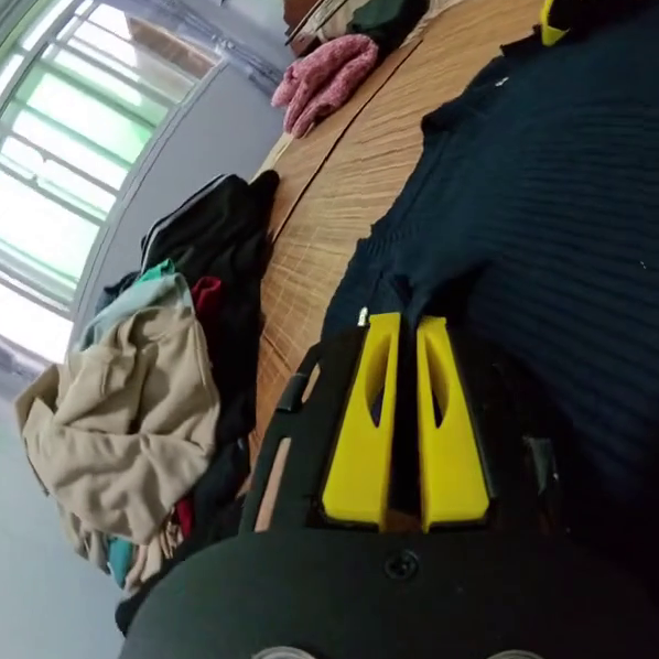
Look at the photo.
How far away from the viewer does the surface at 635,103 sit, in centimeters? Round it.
10 cm
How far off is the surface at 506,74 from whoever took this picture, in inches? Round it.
8 in
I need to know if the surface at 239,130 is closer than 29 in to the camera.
No
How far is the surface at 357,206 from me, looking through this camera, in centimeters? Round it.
37 cm
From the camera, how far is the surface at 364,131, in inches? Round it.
19 in
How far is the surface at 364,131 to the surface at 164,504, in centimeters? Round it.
66 cm
